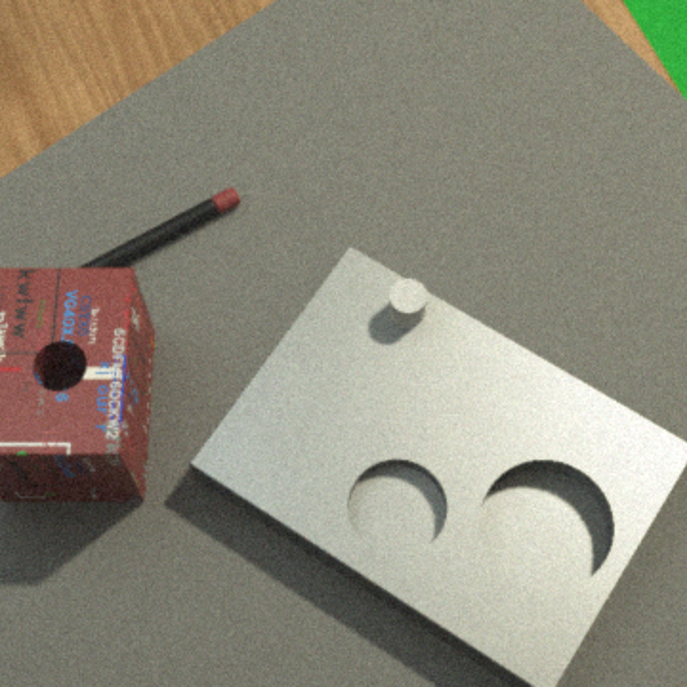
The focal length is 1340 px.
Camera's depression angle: 67°
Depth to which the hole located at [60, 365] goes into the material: 34 millimetres
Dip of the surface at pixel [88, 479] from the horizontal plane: 90°
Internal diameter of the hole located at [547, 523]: 49 millimetres
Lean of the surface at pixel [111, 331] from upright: 90°
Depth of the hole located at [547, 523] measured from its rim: 13 millimetres
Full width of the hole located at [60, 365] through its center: 19 millimetres
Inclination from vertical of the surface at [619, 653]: 90°
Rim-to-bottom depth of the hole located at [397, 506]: 8 millimetres
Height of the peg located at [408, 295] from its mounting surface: 15 millimetres
